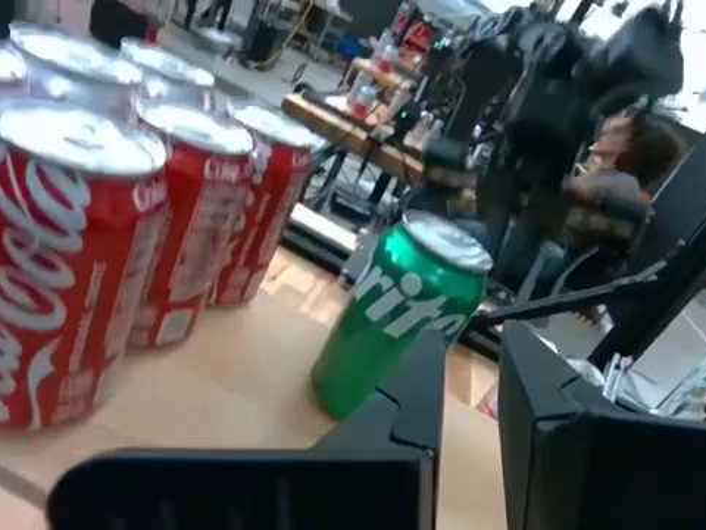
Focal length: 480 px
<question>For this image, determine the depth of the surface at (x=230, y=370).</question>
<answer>0.288 meters</answer>
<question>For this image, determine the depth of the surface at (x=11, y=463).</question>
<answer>0.201 meters</answer>
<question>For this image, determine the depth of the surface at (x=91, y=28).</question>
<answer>3.984 meters</answer>
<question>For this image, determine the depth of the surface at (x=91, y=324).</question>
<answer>0.191 meters</answer>
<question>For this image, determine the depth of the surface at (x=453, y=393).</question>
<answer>0.626 meters</answer>
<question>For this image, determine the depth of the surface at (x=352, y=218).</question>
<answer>2.816 meters</answer>
